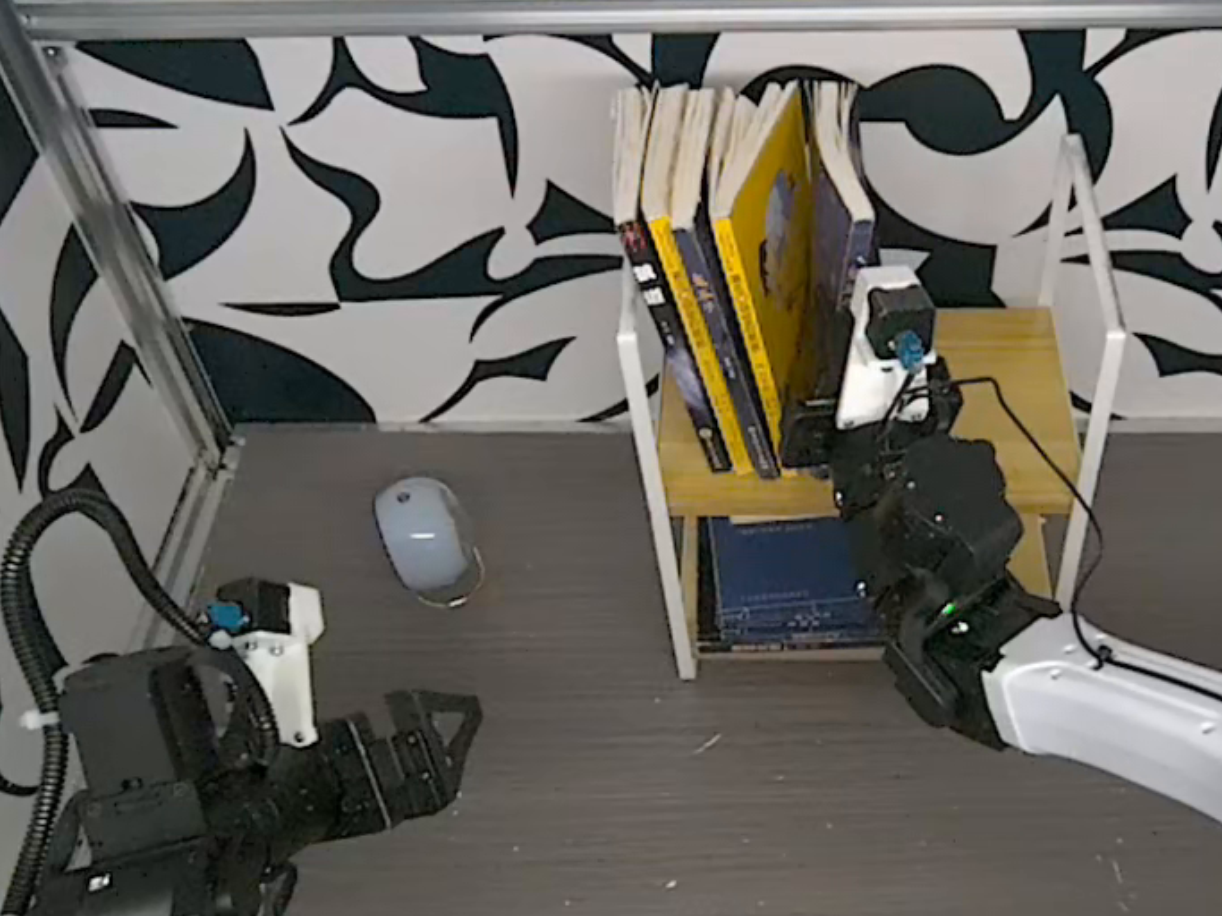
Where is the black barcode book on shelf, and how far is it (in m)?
(644, 247), 0.783 m
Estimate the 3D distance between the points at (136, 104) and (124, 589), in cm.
51.7
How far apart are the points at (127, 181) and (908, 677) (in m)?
0.784
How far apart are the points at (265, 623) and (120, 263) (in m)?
0.550
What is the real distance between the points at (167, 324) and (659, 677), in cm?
53.9
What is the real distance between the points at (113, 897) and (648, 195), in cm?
46.3
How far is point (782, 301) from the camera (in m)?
0.881
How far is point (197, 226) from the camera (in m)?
1.121
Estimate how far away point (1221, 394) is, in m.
1.266
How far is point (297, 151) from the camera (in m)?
1.064
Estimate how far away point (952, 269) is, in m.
1.164
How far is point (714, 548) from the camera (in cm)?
106.0
